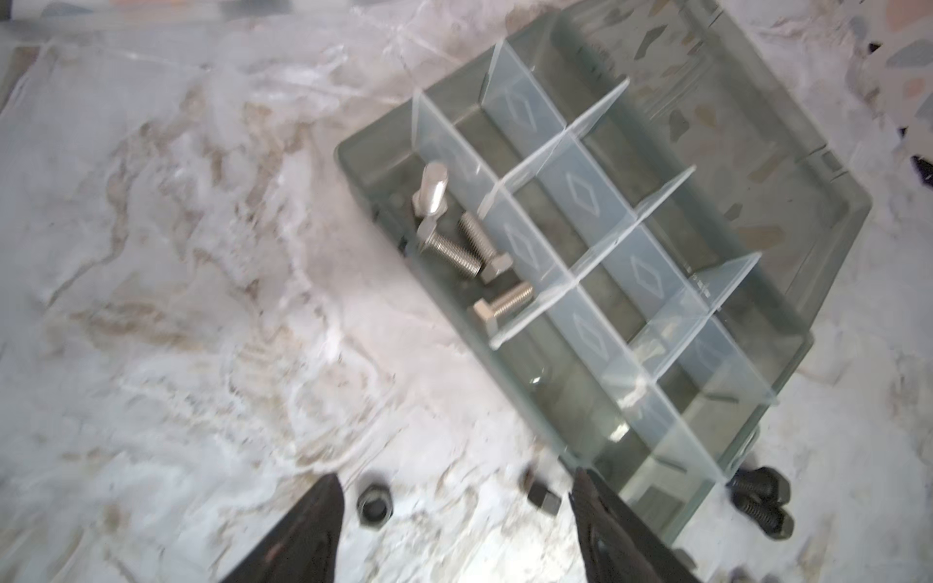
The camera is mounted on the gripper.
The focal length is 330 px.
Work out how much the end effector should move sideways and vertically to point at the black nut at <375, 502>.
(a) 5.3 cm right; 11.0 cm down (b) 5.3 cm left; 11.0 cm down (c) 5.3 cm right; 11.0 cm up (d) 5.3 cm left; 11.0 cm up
(b)

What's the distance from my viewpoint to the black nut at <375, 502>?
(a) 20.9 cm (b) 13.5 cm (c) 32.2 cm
(a)

